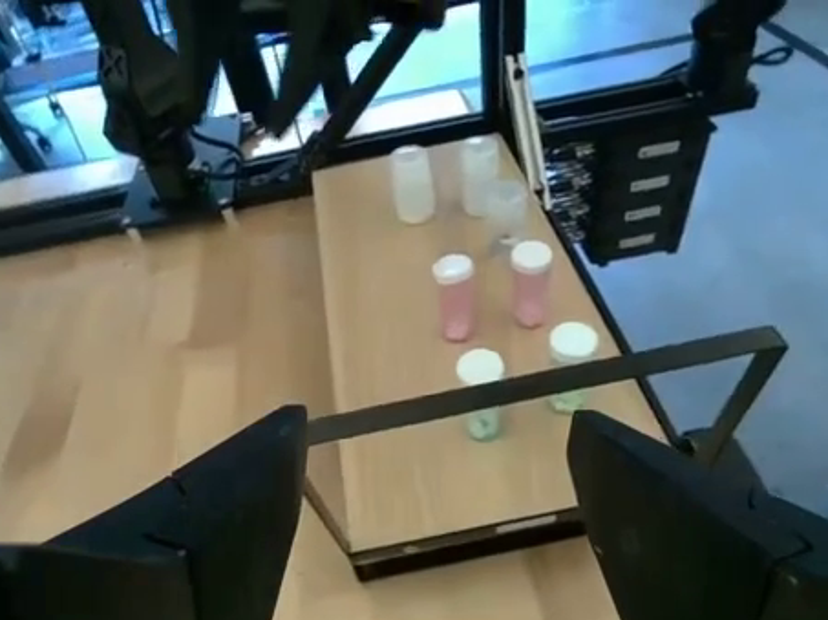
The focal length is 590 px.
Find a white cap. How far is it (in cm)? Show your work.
Location: (481, 364)
Opposite edges: (457, 366), (503, 366)
Size in pixels = 503 - 457 = 46 px
Physical size ≈ 2.6 cm
Depth = focal length × physical size / size in pixels = 590 × 2.6 / 46 = 33.3 cm
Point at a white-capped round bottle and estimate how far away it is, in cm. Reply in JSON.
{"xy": [571, 337], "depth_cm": 33.8}
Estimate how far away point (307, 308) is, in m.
0.55
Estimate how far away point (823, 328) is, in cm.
146.0
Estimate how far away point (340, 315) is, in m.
0.47
